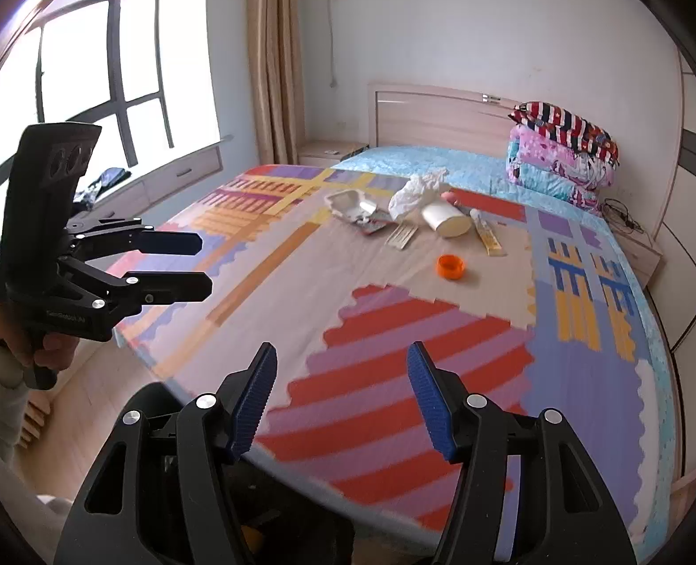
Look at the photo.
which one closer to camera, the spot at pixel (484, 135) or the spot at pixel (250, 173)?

spot at pixel (250, 173)

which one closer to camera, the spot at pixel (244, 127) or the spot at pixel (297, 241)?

spot at pixel (297, 241)

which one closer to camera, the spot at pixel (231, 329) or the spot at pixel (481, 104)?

spot at pixel (231, 329)

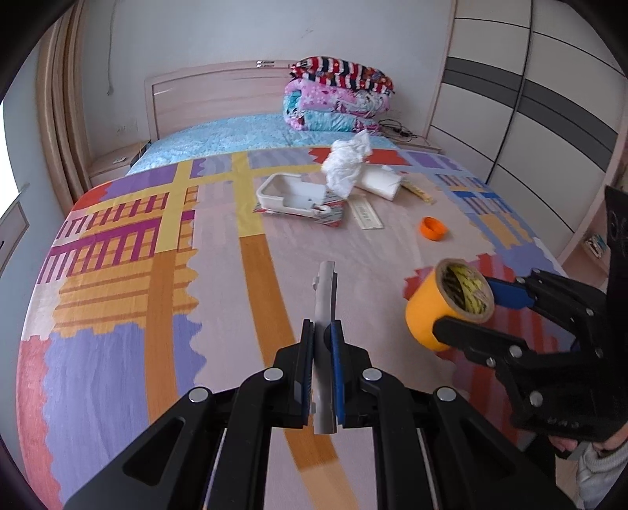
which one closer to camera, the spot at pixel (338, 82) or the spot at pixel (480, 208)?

spot at pixel (480, 208)

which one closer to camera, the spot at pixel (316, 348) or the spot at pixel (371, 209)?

spot at pixel (316, 348)

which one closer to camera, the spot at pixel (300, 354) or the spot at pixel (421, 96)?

spot at pixel (300, 354)

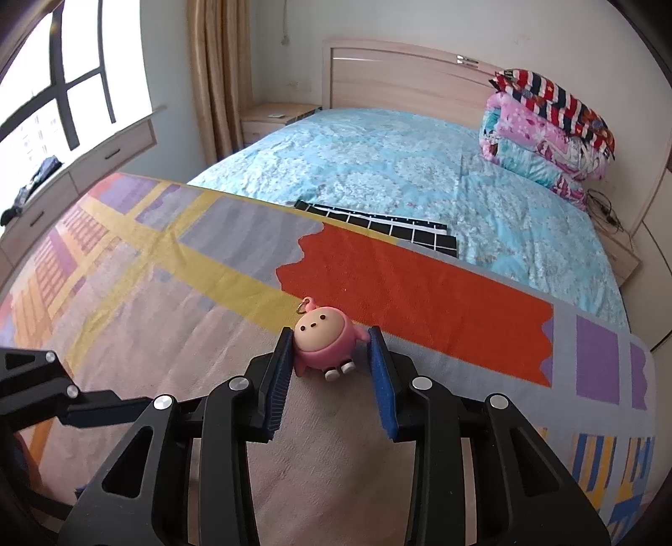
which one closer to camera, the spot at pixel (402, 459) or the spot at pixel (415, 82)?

spot at pixel (402, 459)

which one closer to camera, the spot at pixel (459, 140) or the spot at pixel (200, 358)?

spot at pixel (200, 358)

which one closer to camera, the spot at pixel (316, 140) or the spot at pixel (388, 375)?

spot at pixel (388, 375)

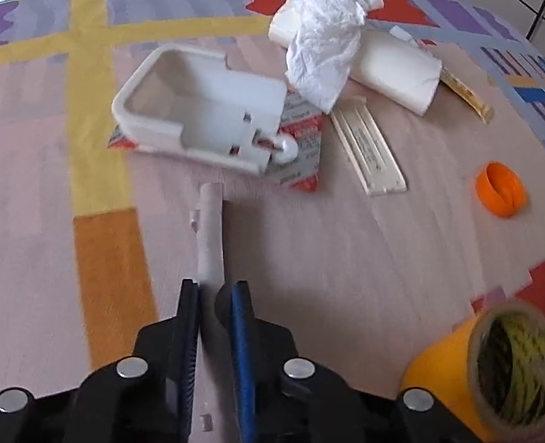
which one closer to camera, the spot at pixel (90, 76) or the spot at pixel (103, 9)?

spot at pixel (90, 76)

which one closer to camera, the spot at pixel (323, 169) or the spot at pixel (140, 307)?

spot at pixel (140, 307)

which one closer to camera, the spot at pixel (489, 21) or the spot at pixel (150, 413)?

spot at pixel (150, 413)

